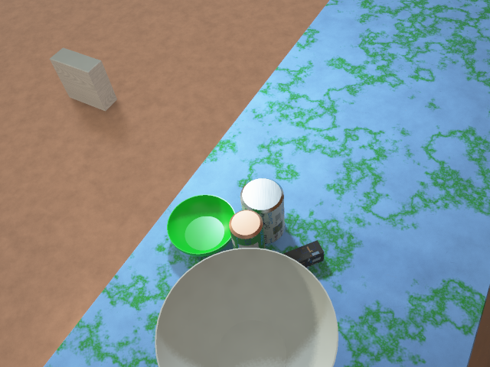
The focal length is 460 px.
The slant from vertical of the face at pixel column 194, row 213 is 53°.
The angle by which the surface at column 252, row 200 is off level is 0°.
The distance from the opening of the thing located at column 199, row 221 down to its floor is 3.5 centimeters.
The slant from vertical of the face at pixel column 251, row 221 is 90°.
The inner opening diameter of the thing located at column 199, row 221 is 12.4 centimeters.
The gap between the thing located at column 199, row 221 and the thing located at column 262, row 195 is 1.3 centimeters.
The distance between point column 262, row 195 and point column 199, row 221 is 16.4 centimeters.
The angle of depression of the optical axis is 53°.
